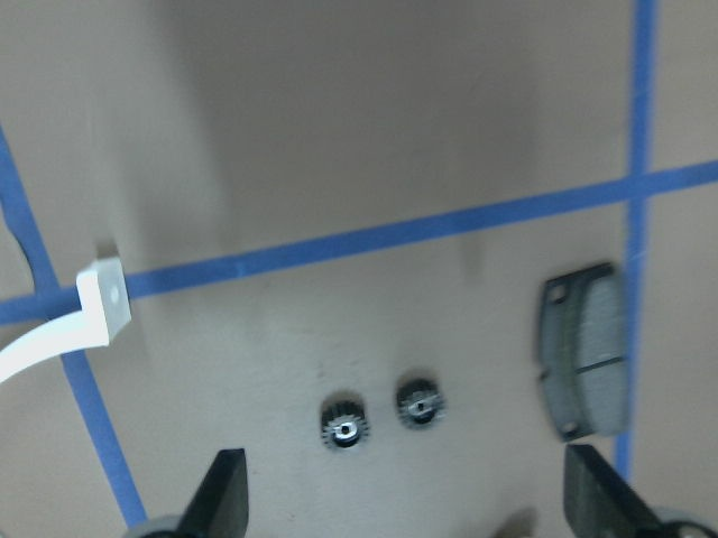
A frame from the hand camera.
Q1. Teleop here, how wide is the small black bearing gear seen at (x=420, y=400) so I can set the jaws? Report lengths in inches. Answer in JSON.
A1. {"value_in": 1.0}

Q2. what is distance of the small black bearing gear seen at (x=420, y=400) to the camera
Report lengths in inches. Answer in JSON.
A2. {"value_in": 10.8}

